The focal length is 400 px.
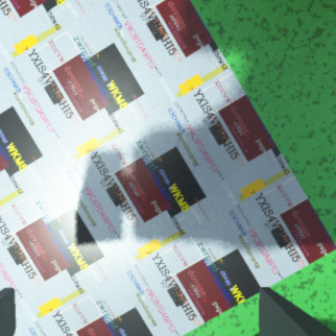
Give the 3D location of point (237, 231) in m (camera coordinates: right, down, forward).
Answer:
(0.034, 0.032, 0.206)

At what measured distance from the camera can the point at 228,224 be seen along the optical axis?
20.5 cm

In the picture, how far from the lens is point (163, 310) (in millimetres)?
208

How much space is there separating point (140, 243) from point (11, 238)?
0.07 m

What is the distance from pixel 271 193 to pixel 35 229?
0.12 m

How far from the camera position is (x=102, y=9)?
0.637 feet

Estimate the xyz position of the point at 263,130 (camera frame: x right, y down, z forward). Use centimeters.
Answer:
(4.7, -1.9, 20.2)

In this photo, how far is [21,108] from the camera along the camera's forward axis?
0.20 meters

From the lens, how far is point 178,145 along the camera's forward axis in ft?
0.66

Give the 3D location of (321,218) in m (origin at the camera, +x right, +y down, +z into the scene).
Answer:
(0.076, 0.025, 0.206)

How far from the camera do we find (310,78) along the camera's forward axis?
20.0 centimetres

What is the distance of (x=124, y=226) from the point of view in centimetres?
20.4

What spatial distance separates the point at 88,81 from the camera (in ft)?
0.65

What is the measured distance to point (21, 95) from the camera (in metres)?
0.20
